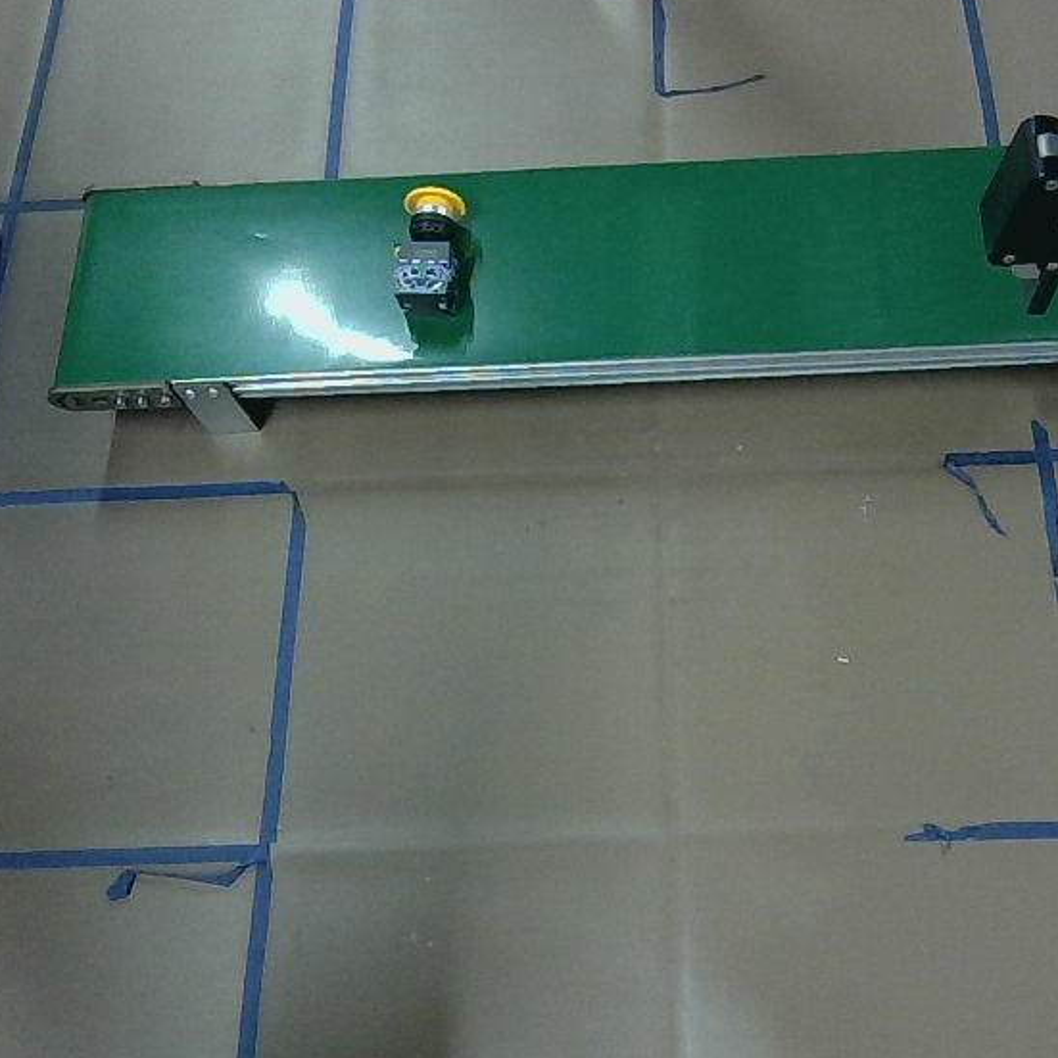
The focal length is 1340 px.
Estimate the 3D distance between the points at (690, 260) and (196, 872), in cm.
48.5
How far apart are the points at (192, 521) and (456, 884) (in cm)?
30.4
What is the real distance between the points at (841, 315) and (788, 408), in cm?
8.4
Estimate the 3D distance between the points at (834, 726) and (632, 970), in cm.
18.4
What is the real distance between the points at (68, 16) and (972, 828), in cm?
92.9
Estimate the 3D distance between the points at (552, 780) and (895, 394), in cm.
34.1
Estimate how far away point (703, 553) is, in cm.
86.1
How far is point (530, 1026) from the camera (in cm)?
74.8
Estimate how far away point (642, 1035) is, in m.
0.74
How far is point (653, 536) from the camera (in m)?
0.87
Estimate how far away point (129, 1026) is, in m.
0.76
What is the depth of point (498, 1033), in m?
0.75
